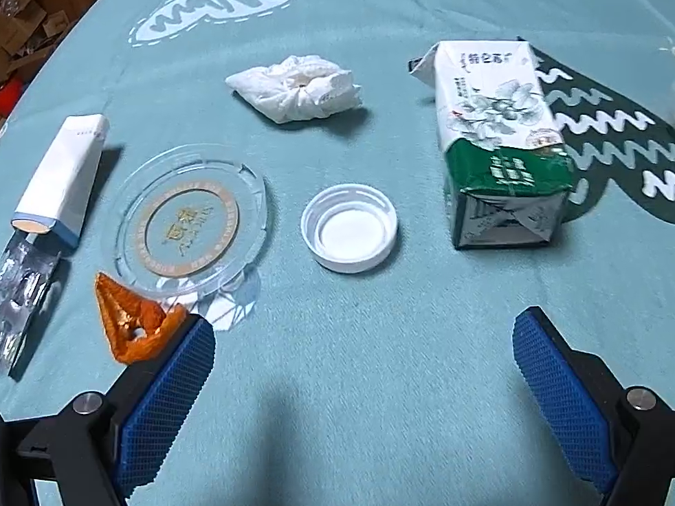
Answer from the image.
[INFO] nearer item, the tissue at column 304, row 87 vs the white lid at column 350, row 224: white lid
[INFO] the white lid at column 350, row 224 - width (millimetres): 41
